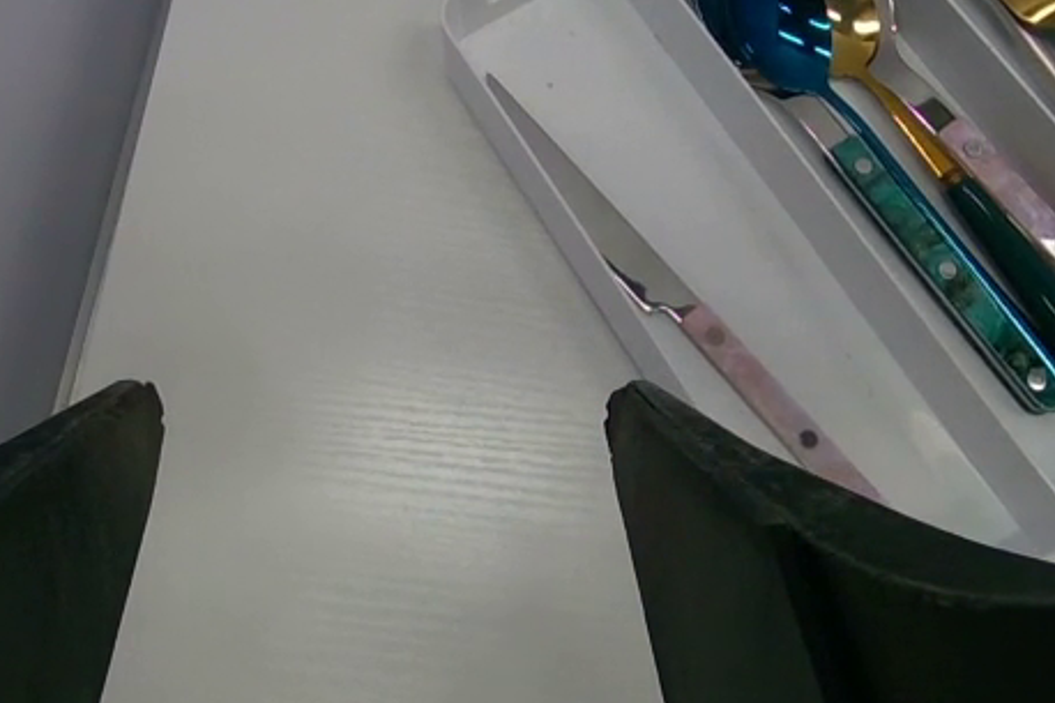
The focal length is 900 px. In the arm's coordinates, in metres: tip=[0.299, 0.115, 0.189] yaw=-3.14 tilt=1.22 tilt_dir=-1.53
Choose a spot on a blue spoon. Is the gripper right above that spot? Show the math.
Blue spoon: at (782, 33)
Going straight down, the gripper lands at: (447, 501)
Offset right in the picture ≈ 0.123 m
Offset up in the picture ≈ 0.157 m
Picture right, in the arm's axes = (cos(yaw), sin(yaw)) = (cos(-3.14), sin(-3.14)) = (-1.000, -0.002)
Picture up, in the arm's axes = (-sin(yaw), cos(yaw)) = (0.002, -1.000)
Move = offset right * picture right + offset up * picture up = 0.123 * (-1.000, -0.002) + 0.157 * (0.002, -1.000) = (-0.123, -0.157) m
Target = tip + move = (0.299, 0.115) + (-0.123, -0.157) = (0.176, -0.042) m
Distance to move = sqrt((-0.123)^2 + (-0.157)^2) = 0.199 m
Lined up (within 0.02 m)? 0.199 >= 0.02, so no
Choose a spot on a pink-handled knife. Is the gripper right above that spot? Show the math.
Pink-handled knife: at (636, 268)
Going straight down, the gripper lands at: (447, 501)
Offset right in the picture ≈ 0.070 m
Offset up in the picture ≈ 0.081 m
Picture right, in the arm's axes = (cos(yaw), sin(yaw)) = (cos(-3.14), sin(-3.14)) = (-1.000, -0.002)
Picture up, in the arm's axes = (-sin(yaw), cos(yaw)) = (0.002, -1.000)
Move = offset right * picture right + offset up * picture up = 0.070 * (-1.000, -0.002) + 0.081 * (0.002, -1.000) = (-0.070, -0.081) m
Target = tip + move = (0.299, 0.115) + (-0.070, -0.081) = (0.229, 0.034) m
Distance to move = sqrt((-0.070)^2 + (-0.081)^2) = 0.107 m
Lined up (within 0.02 m)? 0.107 >= 0.02, so no
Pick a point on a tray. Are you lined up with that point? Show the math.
Tray: at (586, 28)
Going straight down, the gripper lands at: (447, 501)
Offset right in the picture ≈ 0.058 m
Offset up in the picture ≈ 0.181 m
Picture right, in the arm's axes = (cos(yaw), sin(yaw)) = (cos(-3.14), sin(-3.14)) = (-1.000, -0.002)
Picture up, in the arm's axes = (-sin(yaw), cos(yaw)) = (0.002, -1.000)
Move = offset right * picture right + offset up * picture up = 0.058 * (-1.000, -0.002) + 0.181 * (0.002, -1.000) = (-0.058, -0.181) m
Target = tip + move = (0.299, 0.115) + (-0.058, -0.181) = (0.241, -0.066) m
Distance to move = sqrt((-0.058)^2 + (-0.181)^2) = 0.190 m
Lined up (within 0.02 m)? 0.190 >= 0.02, so no
